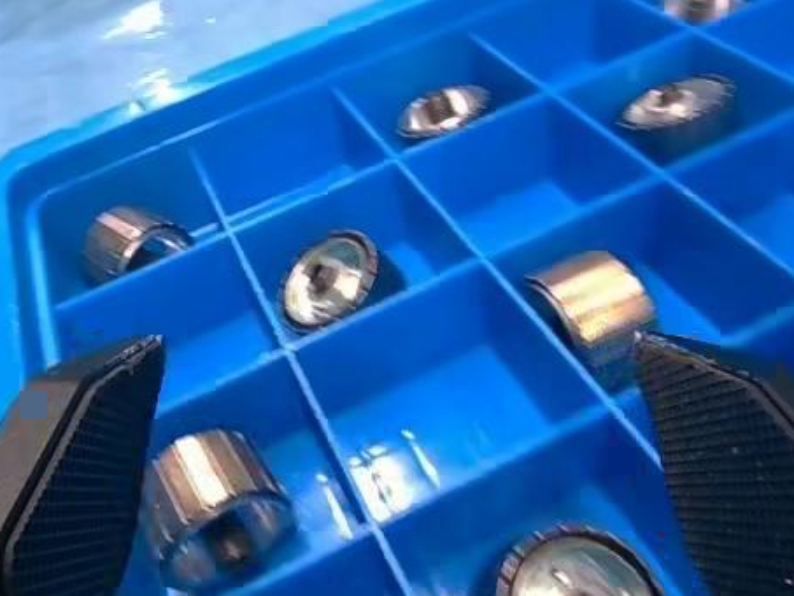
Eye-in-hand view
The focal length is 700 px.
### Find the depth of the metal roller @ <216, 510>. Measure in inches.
about 6.0 inches

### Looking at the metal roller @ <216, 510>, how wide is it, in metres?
about 0.030 metres

